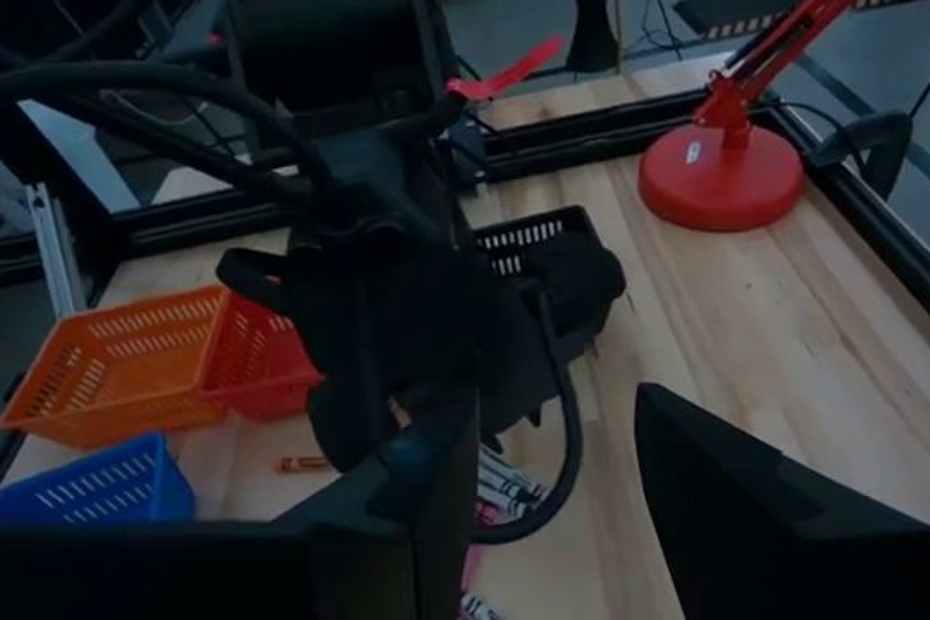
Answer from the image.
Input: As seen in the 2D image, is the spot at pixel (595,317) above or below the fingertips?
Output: above
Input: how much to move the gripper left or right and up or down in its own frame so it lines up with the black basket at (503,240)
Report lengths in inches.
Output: left 0.6 inches, down 2.3 inches
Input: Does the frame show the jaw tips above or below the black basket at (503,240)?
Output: below
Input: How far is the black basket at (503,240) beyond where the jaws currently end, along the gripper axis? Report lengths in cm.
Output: 38.6 centimetres
